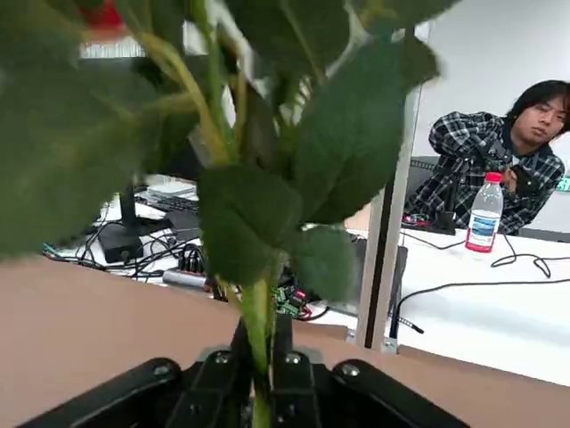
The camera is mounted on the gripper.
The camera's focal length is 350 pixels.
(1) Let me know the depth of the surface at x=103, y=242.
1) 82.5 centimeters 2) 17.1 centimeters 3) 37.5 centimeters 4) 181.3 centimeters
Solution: 1
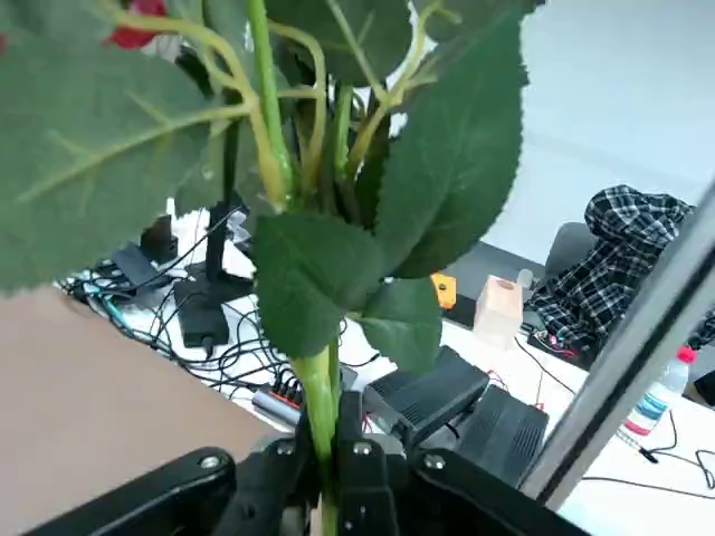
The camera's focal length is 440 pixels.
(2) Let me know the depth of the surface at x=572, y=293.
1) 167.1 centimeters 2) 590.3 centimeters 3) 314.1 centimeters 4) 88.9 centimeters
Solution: 1
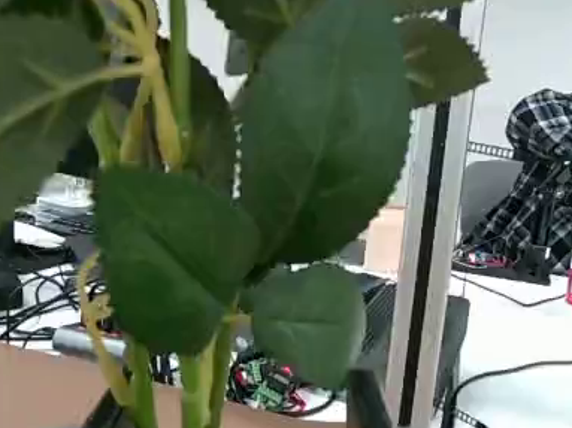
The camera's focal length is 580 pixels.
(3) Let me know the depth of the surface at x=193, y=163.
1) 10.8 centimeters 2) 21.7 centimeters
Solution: 1
